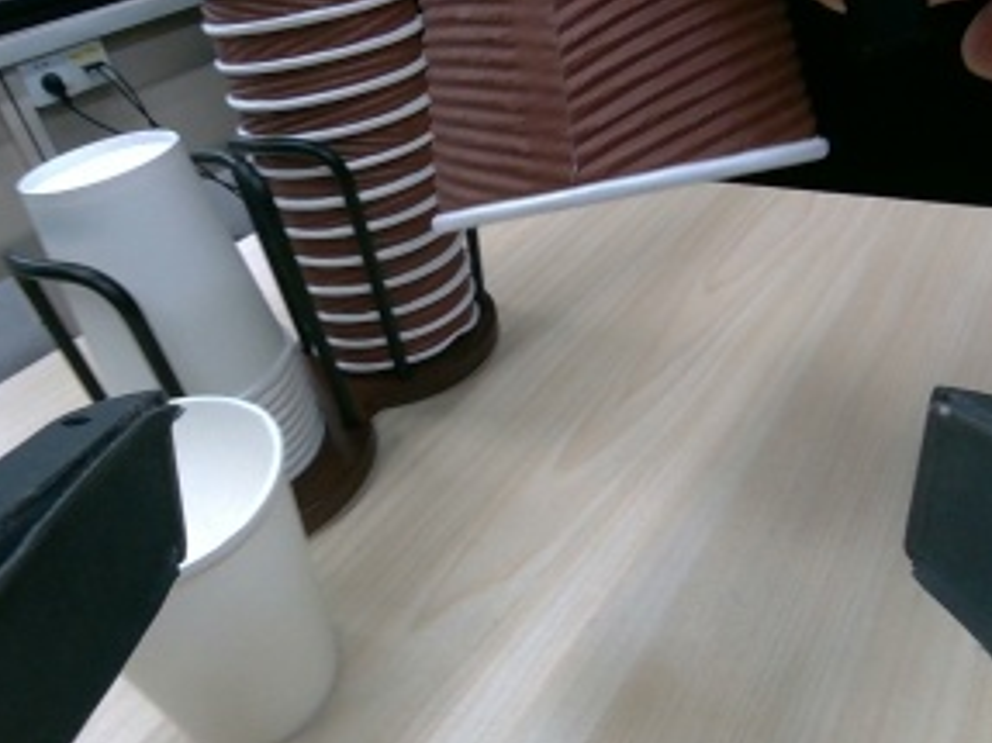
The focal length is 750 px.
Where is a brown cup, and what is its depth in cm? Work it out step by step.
Position in the image: (599, 60)
Endpoints: (426, 85), (794, 50)
Size in pixels = sqrt((794 - 426)^2 + (85 - 50)^2) = 370 px
Actual size ≈ 7.5 cm
Distance = focal length * actual size / size in pixels = 750 * 7.5 / 370 = 15.2 cm
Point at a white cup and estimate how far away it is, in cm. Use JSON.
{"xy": [226, 599], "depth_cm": 18.4}
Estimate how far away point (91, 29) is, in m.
1.415
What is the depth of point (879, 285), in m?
0.366
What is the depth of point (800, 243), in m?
0.411
